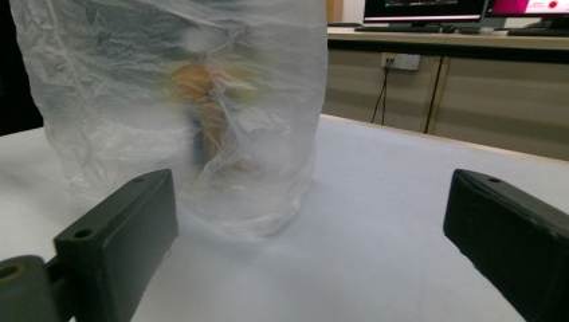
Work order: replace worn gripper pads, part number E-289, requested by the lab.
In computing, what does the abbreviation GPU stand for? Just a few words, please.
Graphics processing unit

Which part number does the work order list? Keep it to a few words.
Part number E-289

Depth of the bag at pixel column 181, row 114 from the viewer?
24.5 cm.

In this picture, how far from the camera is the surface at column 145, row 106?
24.8 cm.

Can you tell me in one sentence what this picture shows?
A crinkled translucent plastic bag with something orange-brown inside stands on a white table between two dark gripper fingers, with computer monitors on a desk in the background.

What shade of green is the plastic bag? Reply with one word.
Colorless

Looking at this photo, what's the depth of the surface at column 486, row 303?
20.4 cm.

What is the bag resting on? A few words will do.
A white tabletop

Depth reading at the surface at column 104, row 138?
25.9 cm.

